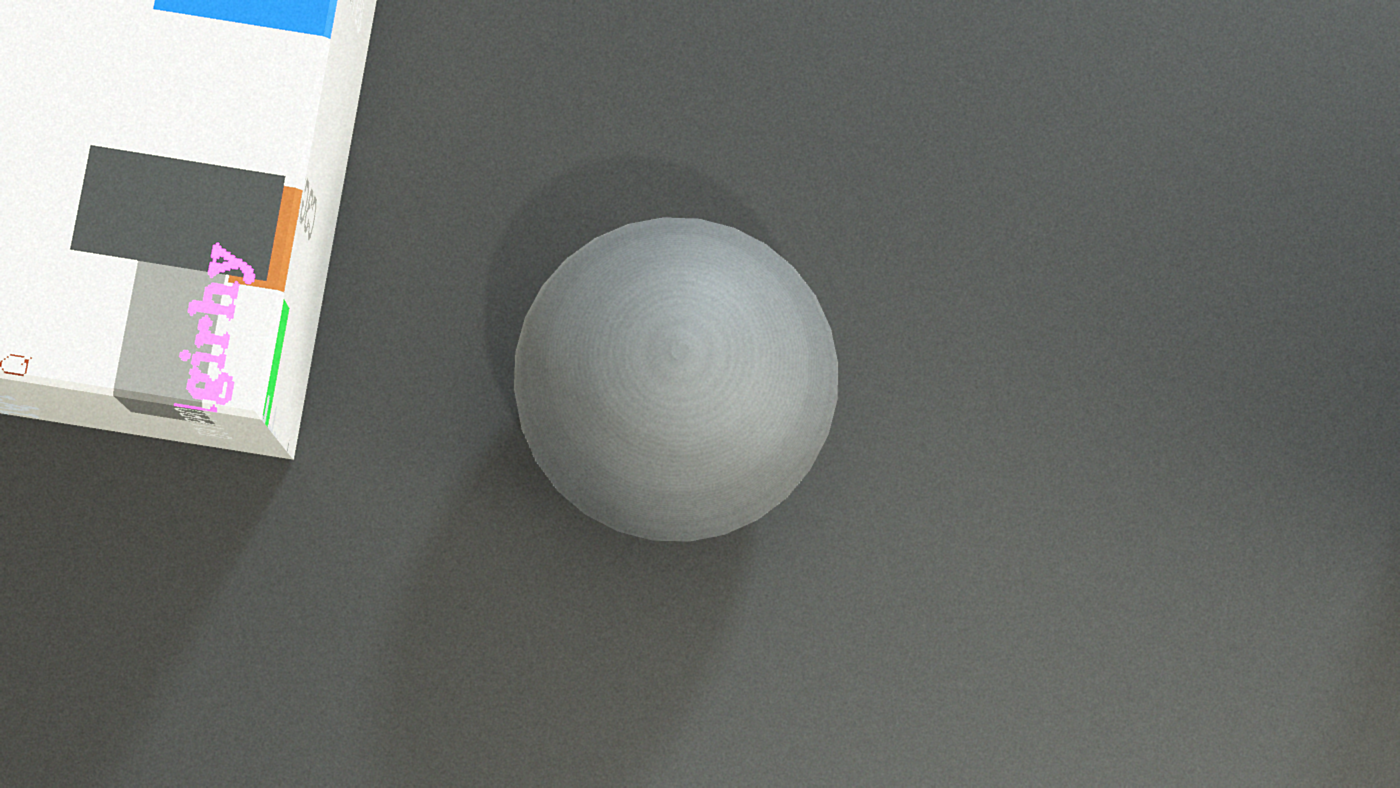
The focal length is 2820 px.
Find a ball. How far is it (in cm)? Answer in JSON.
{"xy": [675, 379], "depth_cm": 32.6}
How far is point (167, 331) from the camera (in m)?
0.329
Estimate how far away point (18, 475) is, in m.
0.362
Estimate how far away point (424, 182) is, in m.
0.370
